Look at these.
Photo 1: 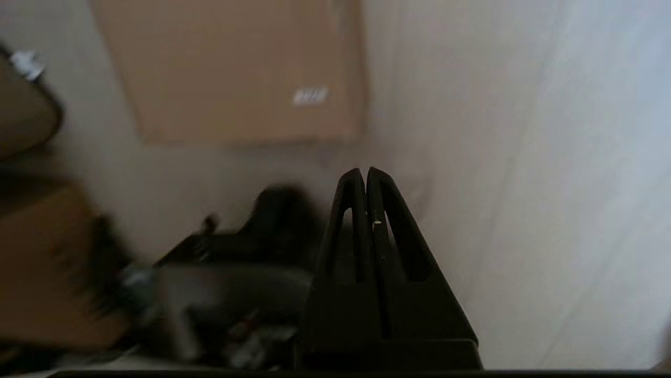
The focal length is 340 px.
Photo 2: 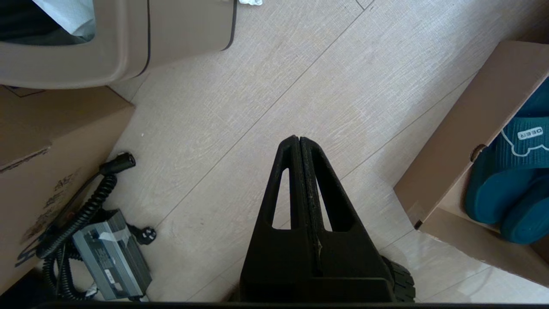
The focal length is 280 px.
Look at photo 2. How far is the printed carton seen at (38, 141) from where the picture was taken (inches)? 13.7 in.
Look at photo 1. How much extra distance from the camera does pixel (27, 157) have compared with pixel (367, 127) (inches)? Roughly 11.3 in farther from the camera.
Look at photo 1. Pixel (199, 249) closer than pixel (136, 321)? Yes.
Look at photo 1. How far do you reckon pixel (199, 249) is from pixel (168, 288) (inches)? Best guess: 3.6 in.
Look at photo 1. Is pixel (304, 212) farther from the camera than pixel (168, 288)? Yes.
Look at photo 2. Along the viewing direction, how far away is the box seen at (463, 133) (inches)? Its depth is about 16.7 in.
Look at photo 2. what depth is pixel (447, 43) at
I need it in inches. That's 17.5 in.
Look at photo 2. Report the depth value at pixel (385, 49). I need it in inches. Looks like 18.1 in.
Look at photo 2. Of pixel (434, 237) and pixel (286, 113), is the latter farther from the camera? Yes.
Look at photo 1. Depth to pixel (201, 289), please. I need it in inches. It's about 21.8 in away.
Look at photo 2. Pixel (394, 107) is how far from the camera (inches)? It's 19.6 in away.
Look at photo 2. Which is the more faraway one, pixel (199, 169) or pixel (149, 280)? Pixel (149, 280) sits farther back.
